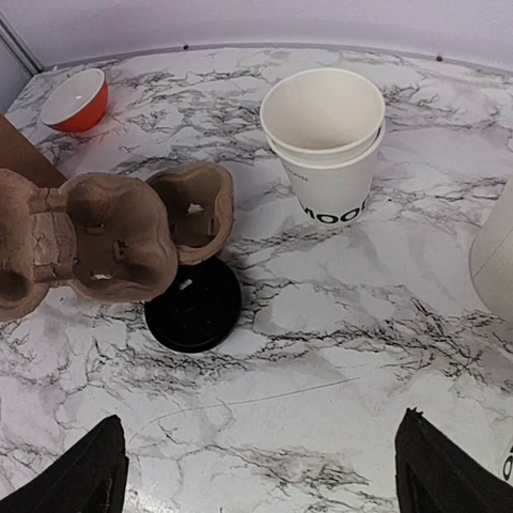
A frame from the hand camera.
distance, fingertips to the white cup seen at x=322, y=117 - 24.0 cm
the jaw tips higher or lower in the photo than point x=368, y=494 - higher
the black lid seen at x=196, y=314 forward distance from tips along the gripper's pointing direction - 20.8 cm
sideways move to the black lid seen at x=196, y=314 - 5.5 cm to the left
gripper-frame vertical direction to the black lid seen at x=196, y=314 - down
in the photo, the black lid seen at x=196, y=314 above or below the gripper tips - above
